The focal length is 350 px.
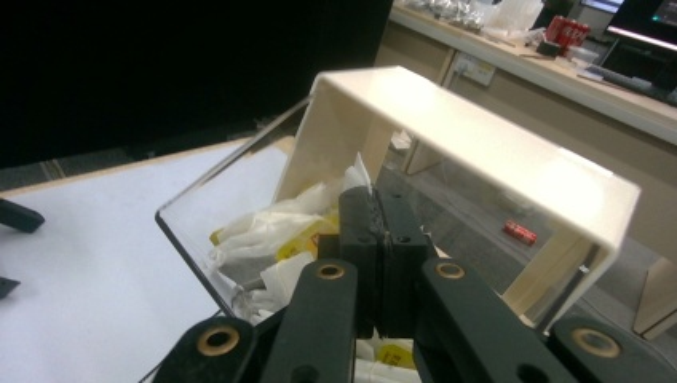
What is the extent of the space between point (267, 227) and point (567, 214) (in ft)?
0.375

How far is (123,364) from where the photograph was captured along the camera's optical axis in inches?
10.76

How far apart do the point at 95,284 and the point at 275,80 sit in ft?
3.045

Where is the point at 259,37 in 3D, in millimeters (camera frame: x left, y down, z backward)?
(223, -439, -986)

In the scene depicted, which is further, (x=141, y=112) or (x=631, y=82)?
(x=631, y=82)

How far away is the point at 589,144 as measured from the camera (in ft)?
4.050

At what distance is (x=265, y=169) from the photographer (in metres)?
0.172

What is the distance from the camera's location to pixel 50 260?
32.9cm

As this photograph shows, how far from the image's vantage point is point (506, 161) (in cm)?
13.5

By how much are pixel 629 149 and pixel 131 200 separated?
1447 mm

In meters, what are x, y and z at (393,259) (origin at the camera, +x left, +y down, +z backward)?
(-0.013, 0.015, -0.078)

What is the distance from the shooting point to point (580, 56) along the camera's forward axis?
1.331m

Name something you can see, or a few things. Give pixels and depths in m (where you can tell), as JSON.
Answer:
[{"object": "sachets", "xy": [272, 222], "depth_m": 0.155}, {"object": "sachet", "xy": [360, 171]}, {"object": "lid", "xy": [470, 150], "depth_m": 0.136}]

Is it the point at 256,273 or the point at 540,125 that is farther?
the point at 540,125

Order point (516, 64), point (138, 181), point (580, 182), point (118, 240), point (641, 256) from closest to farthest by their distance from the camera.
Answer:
point (580, 182), point (118, 240), point (138, 181), point (516, 64), point (641, 256)

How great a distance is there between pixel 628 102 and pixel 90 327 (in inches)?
57.94

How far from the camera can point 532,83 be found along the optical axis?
129.4 centimetres

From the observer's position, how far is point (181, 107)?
97.7 cm
